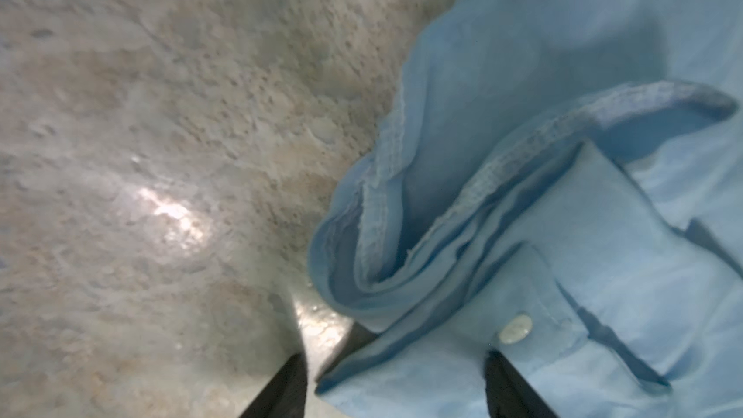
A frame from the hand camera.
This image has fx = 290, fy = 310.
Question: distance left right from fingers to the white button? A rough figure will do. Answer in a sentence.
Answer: Laterally, the white button lies away from the gripper tips by 36 millimeters to the right.

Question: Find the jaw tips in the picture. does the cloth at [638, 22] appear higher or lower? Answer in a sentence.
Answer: In the picture, the cloth at [638, 22] appears higher than the jaw tips.

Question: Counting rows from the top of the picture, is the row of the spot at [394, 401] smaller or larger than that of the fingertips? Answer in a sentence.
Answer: The row number is larger for the spot at [394, 401].

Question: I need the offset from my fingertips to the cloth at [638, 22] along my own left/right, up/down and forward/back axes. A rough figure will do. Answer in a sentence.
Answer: I can touch the cloth with my fingertips by moving 62 millimeters to the right, 91 millimeters up and 22 millimeters forward.

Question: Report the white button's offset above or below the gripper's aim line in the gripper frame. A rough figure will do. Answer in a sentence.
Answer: In the wrist view, the vertical jog that puts the tool tip in line with the white button is 15 millimeters up.

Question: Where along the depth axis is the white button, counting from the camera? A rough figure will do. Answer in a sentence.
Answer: Measured from the camera, the white button is 87 millimeters away.

